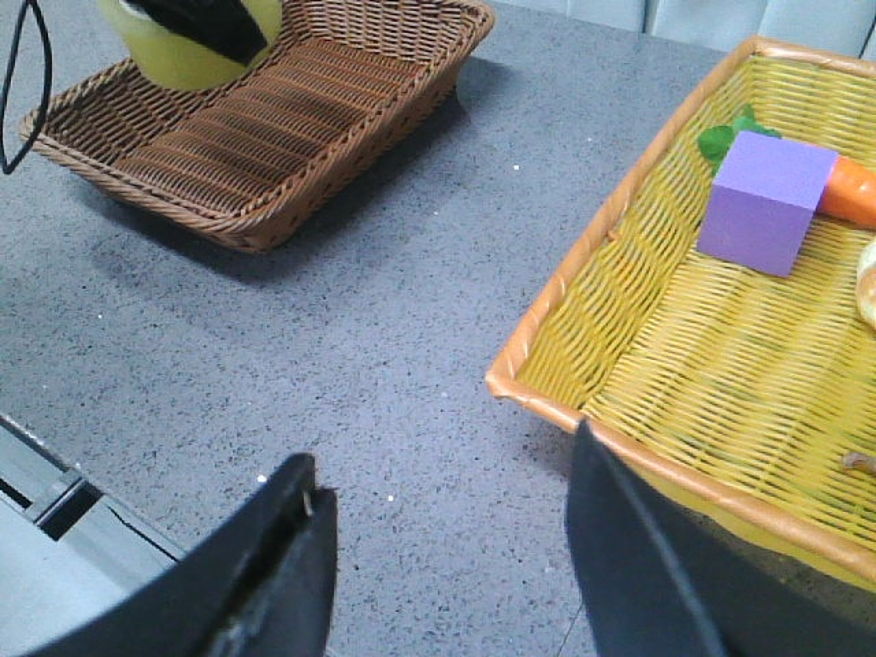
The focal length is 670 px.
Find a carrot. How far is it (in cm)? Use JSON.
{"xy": [856, 185], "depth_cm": 44.4}
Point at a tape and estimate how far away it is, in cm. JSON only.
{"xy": [179, 47], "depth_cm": 42.9}
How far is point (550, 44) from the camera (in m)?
0.685
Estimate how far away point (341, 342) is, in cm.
43.4
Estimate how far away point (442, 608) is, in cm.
32.0
